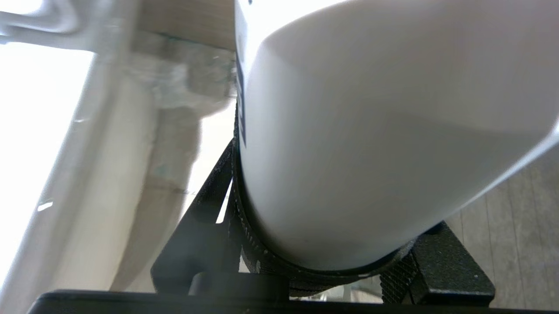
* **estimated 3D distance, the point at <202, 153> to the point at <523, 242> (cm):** 83.1
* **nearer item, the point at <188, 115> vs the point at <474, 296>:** point at <474, 296>
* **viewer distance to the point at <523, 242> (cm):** 71.5
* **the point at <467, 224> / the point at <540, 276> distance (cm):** 21.3
